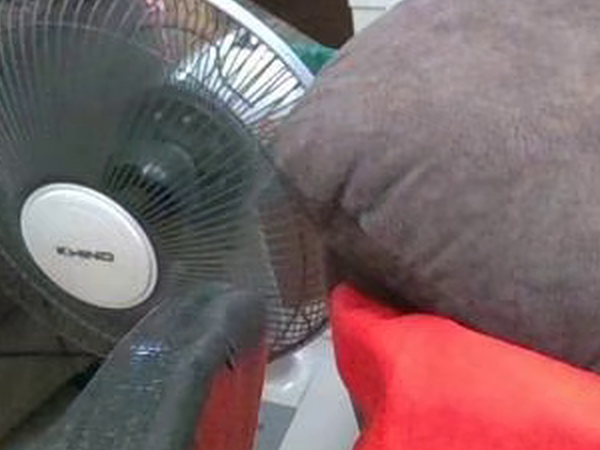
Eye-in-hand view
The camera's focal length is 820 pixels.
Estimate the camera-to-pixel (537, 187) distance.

~0.327 meters

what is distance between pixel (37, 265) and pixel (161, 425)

~0.562 meters

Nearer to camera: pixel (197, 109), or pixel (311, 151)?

pixel (311, 151)

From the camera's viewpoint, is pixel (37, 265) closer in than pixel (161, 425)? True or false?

false

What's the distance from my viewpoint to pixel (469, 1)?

~0.405 meters

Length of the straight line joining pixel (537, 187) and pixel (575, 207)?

~0.018 meters

